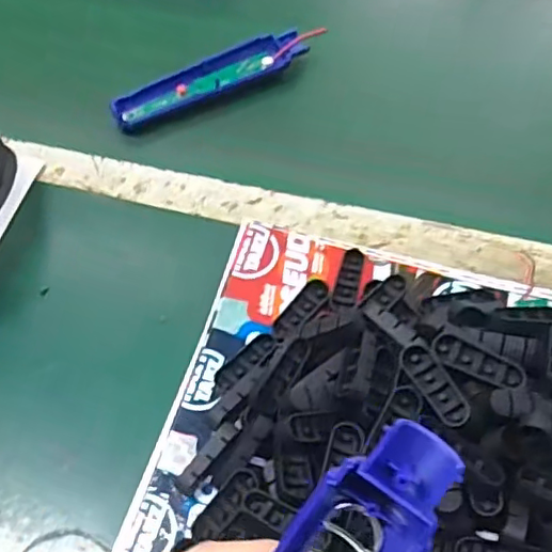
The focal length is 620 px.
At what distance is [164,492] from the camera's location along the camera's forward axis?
13.33 inches

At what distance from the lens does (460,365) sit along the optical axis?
0.34 metres

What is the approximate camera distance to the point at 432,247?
447mm

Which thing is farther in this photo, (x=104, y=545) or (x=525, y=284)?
(x=525, y=284)

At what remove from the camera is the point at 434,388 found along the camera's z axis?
328 millimetres

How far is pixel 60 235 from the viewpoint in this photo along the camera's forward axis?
45.8 cm

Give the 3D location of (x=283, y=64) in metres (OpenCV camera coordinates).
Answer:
(0.005, -0.178, 0.549)

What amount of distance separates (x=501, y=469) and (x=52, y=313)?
0.30m

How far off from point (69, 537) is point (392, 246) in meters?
0.28

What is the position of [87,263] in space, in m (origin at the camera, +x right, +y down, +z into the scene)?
(-0.137, -0.009, 0.442)

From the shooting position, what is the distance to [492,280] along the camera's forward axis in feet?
1.38

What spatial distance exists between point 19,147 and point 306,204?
9.18 inches

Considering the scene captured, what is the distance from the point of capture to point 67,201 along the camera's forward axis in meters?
0.47

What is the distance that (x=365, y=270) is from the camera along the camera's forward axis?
1.366 feet

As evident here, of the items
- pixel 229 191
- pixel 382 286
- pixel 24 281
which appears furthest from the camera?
pixel 229 191

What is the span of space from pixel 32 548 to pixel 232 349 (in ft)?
0.54

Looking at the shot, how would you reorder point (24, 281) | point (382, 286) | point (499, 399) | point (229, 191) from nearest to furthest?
point (499, 399) → point (382, 286) → point (24, 281) → point (229, 191)

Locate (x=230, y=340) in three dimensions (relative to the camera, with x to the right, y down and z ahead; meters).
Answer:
(-0.030, 0.041, 0.393)

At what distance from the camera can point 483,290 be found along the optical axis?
40.8cm

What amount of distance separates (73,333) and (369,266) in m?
0.20

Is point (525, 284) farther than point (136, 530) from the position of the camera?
Yes

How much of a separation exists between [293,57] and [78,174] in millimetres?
207
